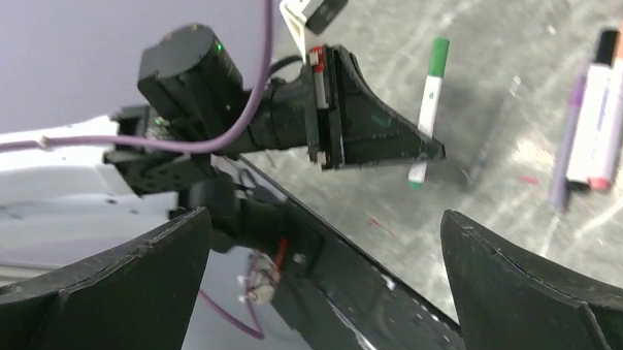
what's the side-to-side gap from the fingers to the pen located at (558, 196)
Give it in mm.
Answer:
right 163 mm
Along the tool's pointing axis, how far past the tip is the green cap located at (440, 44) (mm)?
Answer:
200 mm
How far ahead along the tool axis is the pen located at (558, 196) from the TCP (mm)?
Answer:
92 mm
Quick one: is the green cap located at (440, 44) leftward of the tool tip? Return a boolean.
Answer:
false
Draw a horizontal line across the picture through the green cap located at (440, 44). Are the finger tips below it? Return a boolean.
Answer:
true
